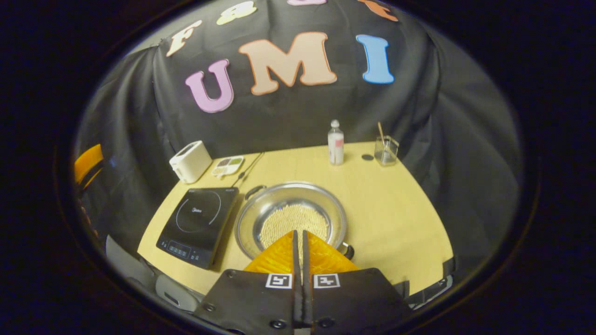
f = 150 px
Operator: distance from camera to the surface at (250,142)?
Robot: about 0.74 m
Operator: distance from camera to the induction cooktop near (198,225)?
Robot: about 0.35 m
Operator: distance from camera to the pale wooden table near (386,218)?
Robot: about 0.36 m
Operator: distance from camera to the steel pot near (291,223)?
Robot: about 0.40 m
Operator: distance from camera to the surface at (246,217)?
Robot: about 0.36 m
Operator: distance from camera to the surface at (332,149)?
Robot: about 0.57 m
